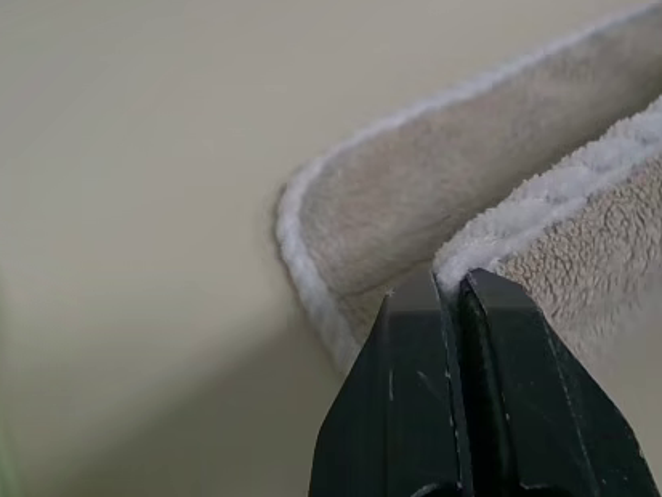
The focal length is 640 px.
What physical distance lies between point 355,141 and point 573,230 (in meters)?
0.130

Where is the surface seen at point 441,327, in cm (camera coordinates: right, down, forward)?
(1.3, 1.0, 7.5)

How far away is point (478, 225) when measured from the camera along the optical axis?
10.2 cm

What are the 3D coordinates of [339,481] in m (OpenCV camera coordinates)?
(0.001, 0.022, 0.061)

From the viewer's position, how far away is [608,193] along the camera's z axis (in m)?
0.110

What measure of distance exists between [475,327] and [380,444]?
22 mm

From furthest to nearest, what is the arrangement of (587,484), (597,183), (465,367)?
(597,183), (465,367), (587,484)

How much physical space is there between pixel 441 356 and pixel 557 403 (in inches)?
0.53

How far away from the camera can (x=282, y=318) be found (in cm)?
19.6

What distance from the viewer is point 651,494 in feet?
0.187

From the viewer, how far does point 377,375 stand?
2.76 inches

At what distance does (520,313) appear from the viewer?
7.7 cm

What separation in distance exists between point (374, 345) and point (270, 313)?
126 mm

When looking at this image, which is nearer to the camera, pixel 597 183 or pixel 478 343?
pixel 478 343

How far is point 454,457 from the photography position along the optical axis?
0.060 metres

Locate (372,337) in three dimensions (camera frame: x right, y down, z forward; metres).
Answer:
(0.005, 0.011, 0.076)

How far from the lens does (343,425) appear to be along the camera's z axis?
0.216 feet

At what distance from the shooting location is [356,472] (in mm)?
61

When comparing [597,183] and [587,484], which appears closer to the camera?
[587,484]

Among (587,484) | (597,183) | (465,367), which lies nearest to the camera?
(587,484)

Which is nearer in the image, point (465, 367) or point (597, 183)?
point (465, 367)

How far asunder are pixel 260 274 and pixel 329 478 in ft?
0.488
